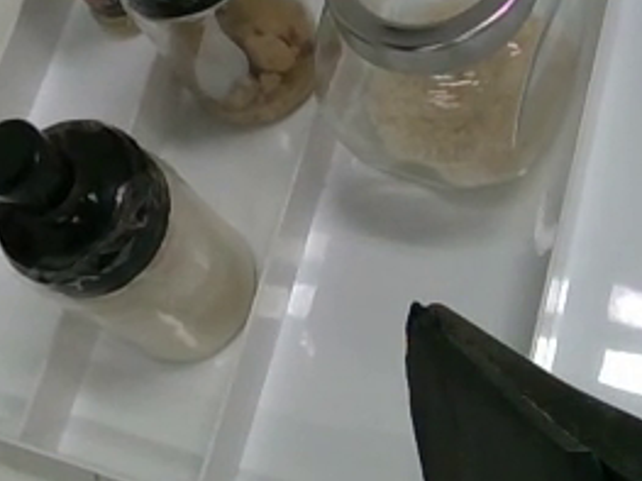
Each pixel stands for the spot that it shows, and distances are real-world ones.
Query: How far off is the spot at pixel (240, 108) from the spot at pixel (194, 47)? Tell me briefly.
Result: It's about 5.0 centimetres.
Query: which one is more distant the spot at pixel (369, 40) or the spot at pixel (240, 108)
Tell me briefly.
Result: The spot at pixel (240, 108).
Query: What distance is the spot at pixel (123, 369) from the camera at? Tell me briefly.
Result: About 40.3 centimetres from the camera.
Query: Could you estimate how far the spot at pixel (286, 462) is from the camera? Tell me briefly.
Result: 37.4 centimetres.
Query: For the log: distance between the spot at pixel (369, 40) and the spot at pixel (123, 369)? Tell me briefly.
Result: Close to 18.0 centimetres.
